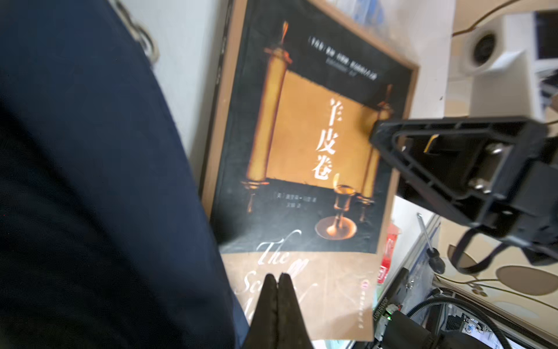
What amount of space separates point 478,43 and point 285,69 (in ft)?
0.558

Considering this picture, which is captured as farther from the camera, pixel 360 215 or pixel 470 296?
pixel 470 296

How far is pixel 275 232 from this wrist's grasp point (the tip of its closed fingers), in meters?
0.038

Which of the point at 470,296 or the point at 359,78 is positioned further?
the point at 470,296

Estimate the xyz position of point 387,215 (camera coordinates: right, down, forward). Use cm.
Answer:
(9.7, 3.4, 17.3)

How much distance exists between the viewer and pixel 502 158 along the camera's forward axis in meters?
0.124

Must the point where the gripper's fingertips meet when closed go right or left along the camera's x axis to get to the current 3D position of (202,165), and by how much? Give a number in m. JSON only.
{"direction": "left", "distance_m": 0.041}

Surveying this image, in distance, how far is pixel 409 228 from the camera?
0.344m

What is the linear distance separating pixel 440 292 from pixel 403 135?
0.655 m

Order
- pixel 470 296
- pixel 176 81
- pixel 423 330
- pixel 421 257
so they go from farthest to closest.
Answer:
1. pixel 470 296
2. pixel 421 257
3. pixel 423 330
4. pixel 176 81

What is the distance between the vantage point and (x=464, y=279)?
51.0 centimetres

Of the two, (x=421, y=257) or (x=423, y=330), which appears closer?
(x=423, y=330)

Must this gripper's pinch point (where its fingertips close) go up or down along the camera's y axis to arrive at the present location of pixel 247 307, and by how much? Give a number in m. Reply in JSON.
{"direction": "down", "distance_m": 0.031}

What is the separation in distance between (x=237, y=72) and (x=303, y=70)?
0.044 m

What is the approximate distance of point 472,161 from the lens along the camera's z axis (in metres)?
0.134

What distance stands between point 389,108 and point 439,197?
0.074 meters

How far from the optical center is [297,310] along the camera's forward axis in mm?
70

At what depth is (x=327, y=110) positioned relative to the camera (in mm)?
135

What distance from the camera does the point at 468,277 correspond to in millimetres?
499

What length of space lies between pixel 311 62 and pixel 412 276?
0.466 m

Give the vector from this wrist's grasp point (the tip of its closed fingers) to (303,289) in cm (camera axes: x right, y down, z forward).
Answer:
(1.9, 2.9, 5.1)

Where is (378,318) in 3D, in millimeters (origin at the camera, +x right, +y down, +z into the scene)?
(157, 214, 307)

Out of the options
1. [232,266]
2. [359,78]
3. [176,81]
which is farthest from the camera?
[359,78]

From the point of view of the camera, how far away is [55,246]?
78mm

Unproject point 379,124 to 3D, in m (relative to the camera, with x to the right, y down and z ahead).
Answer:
(0.074, -0.035, 0.144)

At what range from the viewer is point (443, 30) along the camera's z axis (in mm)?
274

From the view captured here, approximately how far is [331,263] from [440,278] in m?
0.620
